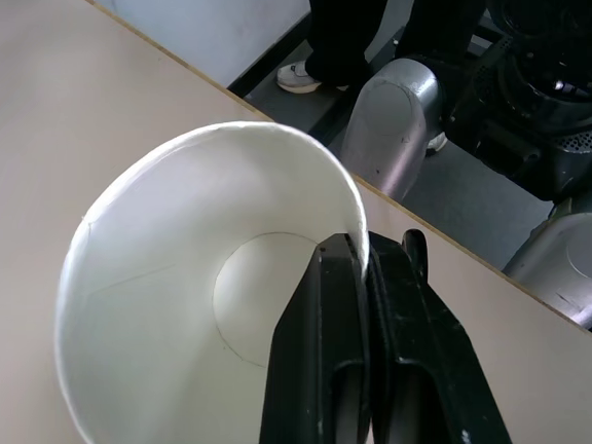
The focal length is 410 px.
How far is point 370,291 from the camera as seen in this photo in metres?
0.071

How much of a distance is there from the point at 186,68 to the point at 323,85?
823 millimetres

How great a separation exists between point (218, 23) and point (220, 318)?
875mm

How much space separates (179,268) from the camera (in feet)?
0.413

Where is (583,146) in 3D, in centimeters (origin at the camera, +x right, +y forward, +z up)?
(20.4, 27.7, 5.4)

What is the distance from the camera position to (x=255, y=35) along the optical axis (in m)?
0.974

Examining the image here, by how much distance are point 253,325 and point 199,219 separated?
0.042 meters

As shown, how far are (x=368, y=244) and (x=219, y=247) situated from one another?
71mm

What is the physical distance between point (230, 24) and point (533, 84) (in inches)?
30.85

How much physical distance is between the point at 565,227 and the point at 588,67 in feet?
0.414

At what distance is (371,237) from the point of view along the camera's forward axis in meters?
0.081

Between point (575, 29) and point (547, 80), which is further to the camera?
point (547, 80)

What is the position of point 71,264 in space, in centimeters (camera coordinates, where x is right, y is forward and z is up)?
(-4.6, 8.4, -0.9)

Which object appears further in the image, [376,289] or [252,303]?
[252,303]

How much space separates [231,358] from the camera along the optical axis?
134 millimetres

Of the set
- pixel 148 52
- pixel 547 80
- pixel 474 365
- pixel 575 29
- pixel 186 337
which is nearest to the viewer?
pixel 474 365

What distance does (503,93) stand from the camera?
289 mm

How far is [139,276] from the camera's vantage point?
10.8cm

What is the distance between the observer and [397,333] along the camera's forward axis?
0.062 metres

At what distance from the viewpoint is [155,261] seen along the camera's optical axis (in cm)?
11.4

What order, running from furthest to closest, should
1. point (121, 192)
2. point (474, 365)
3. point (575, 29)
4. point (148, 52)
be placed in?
point (148, 52), point (575, 29), point (121, 192), point (474, 365)

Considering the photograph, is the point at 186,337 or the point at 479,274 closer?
the point at 186,337

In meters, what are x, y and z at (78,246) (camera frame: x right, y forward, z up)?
(-0.045, 0.084, -0.005)
